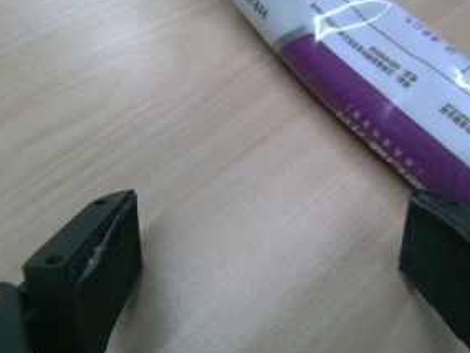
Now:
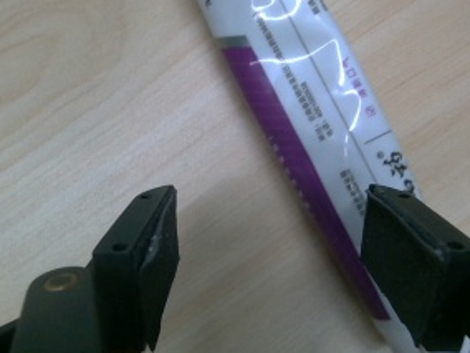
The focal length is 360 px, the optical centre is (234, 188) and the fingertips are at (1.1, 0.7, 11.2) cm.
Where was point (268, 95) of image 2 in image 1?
[337, 67]
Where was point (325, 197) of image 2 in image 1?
[433, 141]
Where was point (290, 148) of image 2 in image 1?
[373, 106]
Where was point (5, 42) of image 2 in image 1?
[78, 79]
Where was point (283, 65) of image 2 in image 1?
[343, 35]
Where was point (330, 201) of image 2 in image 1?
[439, 143]
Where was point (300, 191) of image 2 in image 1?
[397, 149]
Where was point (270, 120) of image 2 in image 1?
[344, 88]
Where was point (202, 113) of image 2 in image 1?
[267, 113]
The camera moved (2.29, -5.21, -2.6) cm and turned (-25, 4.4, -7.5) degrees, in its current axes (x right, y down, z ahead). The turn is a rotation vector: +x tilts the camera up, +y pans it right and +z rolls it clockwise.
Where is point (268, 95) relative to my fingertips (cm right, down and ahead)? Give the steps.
Match in image 1: (337, 67)
Lens distortion: small
Corrected for the turn = (337, 67) rotated by (25, -4.4, 7.5) degrees = (363, -128)
Parallax in y = -128 - 95 = -223 px
Pixels from centre = -128 - 188 = -316 px
Depth = (focal length * move down - pixels from centre * move ahead) / parallax = (360 * (-5.21) - (-316) * (-2.6)) / (-223) = (-1875.6 - 821.6) / (-223) = -2697.2 / (-223) = 12.1 cm
Right of the camera = (x - centre x) * depth / focal length = (268 - 234) * 12.1 / 360 = 1.1 cm
Down from the camera = (y - centre y) * depth / focal length = (95 - 188) * 12.1 / 360 = -3.1 cm
Offset = (right, down, depth) - fingertips = (1.1, -3.1, 12.1) - (1.1, 0.7, 11.2) = (0.0, -3.8, 0.9) cm
Would the fingertips close on that exact spot? no
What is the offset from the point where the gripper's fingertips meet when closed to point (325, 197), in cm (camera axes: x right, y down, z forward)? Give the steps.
Match in image 1: (433, 141)
Lens distortion: small
Corrected for the turn = (433, 141) rotated by (25, -4.4, 7.5) degrees = (440, -4)
Parallax in y = -4 - 197 = -201 px
Pixels from centre = -4 - 188 = -192 px
Depth = (focal length * move down - pixels from centre * move ahead) / parallax = (360 * (-5.21) - (-192) * (-2.6)) / (-201) = (-1875.6 - 499.2) / (-201) = -2374.8 / (-201) = 11.8 cm
Right of the camera = (x - centre x) * depth / focal length = (325 - 234) * 11.8 / 360 = 3.0 cm
Down from the camera = (y - centre y) * depth / focal length = (197 - 188) * 11.8 / 360 = 0.3 cm
Offset = (right, down, depth) - fingertips = (3.0, 0.3, 11.8) - (1.1, 0.7, 11.2) = (1.9, -0.4, 0.6) cm
Would the fingertips close on that exact spot? maybe
